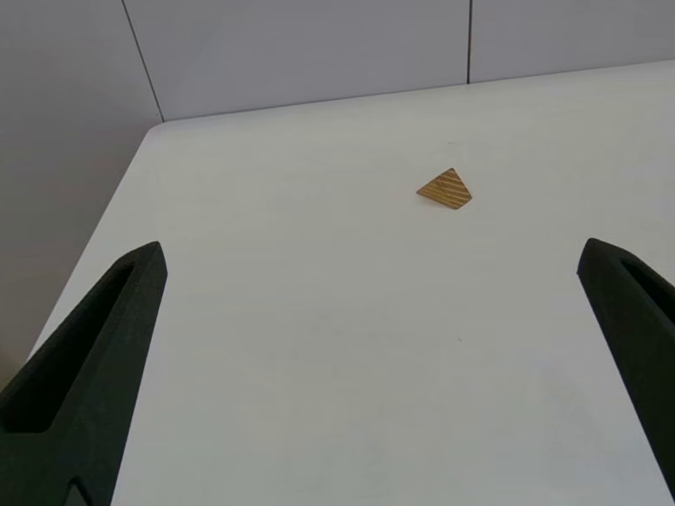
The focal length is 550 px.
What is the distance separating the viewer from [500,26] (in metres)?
0.678

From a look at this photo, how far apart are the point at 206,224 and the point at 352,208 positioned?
13.9 cm

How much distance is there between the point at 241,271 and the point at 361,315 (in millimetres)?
119

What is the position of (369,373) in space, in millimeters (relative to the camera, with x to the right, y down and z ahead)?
(21, 80, 362)

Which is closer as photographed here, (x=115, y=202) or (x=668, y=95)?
(x=115, y=202)

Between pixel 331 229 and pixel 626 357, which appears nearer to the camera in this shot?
pixel 626 357

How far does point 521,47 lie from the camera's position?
695 millimetres

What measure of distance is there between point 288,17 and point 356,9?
8.1 cm

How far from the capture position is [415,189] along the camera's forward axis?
53.4cm

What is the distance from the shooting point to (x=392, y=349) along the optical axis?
376 millimetres

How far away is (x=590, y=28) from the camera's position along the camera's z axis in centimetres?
68.3

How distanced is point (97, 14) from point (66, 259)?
0.403 metres

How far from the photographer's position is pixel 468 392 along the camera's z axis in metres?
0.340

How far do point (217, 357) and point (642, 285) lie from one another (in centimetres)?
32.6

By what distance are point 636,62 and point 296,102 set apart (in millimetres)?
439

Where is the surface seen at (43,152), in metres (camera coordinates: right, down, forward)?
(-0.407, -0.139, 0.766)

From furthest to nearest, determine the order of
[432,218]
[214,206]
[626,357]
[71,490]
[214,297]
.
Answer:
[214,206], [432,218], [214,297], [626,357], [71,490]

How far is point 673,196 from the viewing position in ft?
1.566

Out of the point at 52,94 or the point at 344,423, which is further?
the point at 52,94

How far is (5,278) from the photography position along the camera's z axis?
35.78 inches

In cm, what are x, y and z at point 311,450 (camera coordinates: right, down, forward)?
(-1.6, 11.7, 32.0)

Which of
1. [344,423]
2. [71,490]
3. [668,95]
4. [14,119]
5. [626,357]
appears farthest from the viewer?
[14,119]

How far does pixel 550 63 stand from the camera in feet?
2.326
